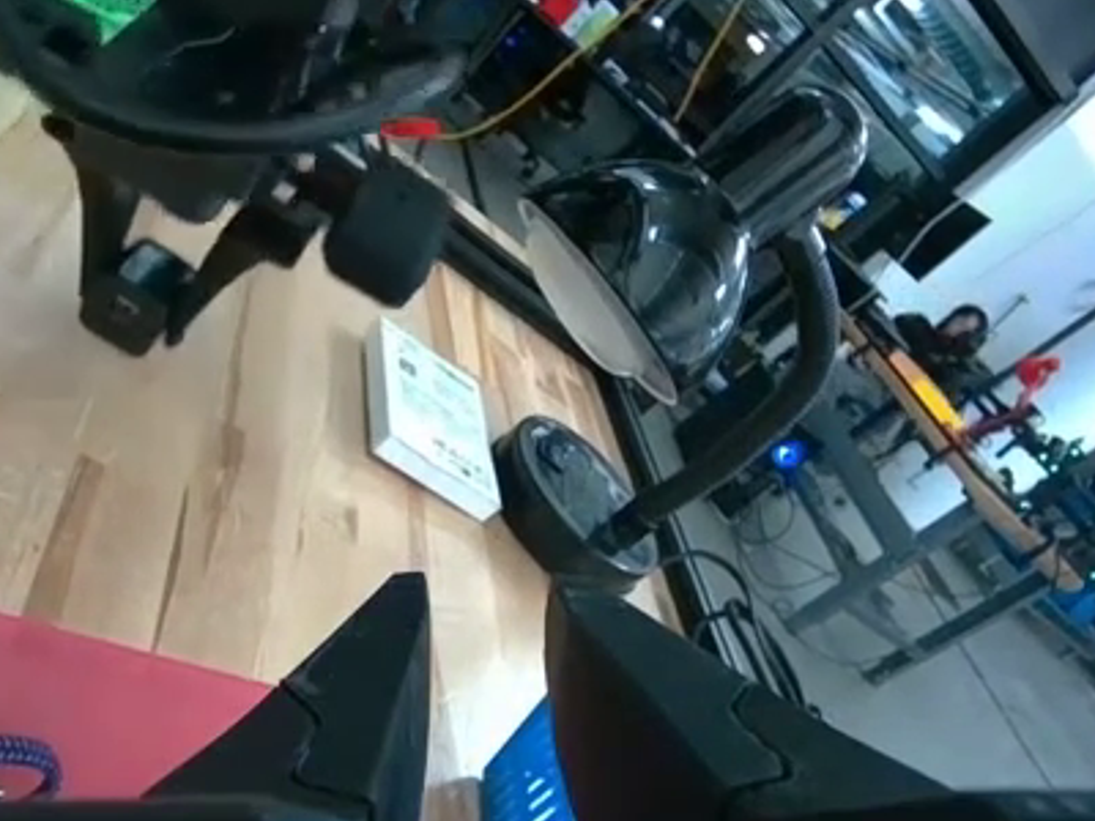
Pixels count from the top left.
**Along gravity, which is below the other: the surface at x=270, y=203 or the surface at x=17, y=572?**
It's the surface at x=17, y=572.

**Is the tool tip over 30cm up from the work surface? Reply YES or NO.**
NO

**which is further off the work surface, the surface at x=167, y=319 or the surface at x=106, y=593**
The surface at x=167, y=319 is higher.

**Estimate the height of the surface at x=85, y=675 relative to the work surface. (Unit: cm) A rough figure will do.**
Its height is 5cm.

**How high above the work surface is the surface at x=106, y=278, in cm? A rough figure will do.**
Its height is 4cm.

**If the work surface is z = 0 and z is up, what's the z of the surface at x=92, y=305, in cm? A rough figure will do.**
Its height is 2cm.

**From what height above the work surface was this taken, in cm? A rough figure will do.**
The camera is at 24cm.

